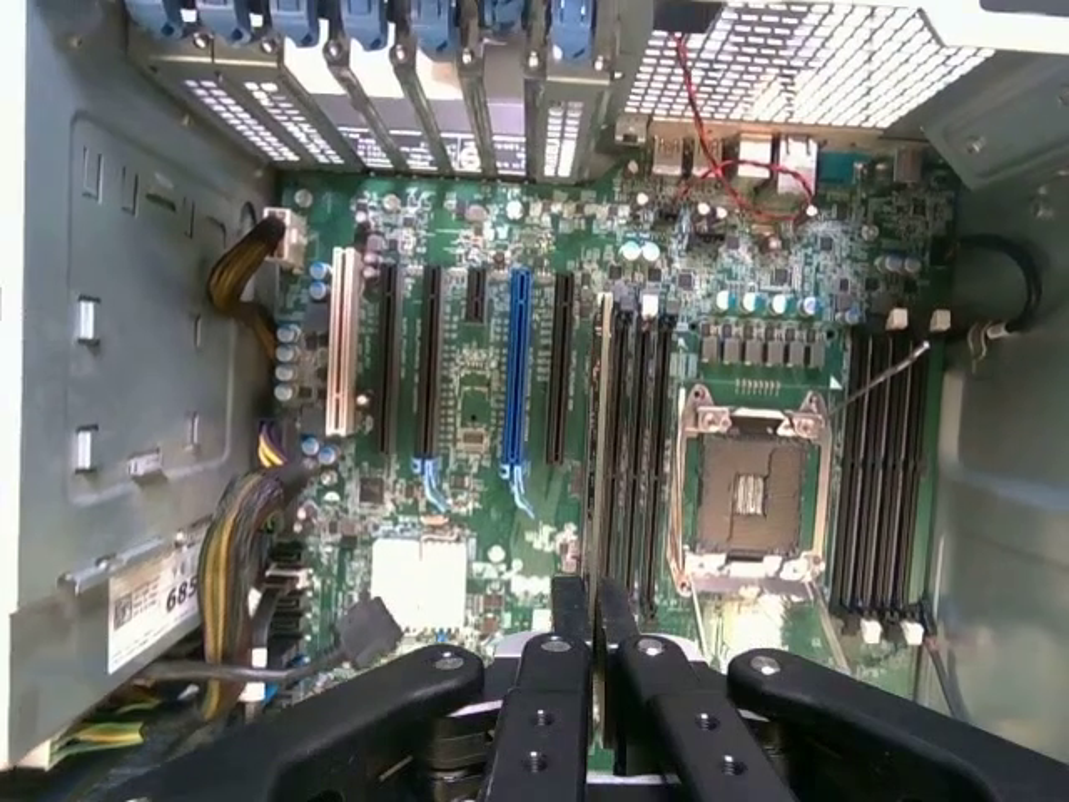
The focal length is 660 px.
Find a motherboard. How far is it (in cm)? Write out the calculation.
Location: (595, 380)
Edges: (276, 382), (935, 427)
Span in the image = √((935 − 276)² + (427 − 382)²) = 661 px
True span ≈ 31.8 cm
Distance from the camera = focal length × true span / span in the image = 660 × 31.8 / 661 = 31.8 cm
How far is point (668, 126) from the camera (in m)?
0.279
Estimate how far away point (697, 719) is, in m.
0.086
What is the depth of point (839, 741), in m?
0.089
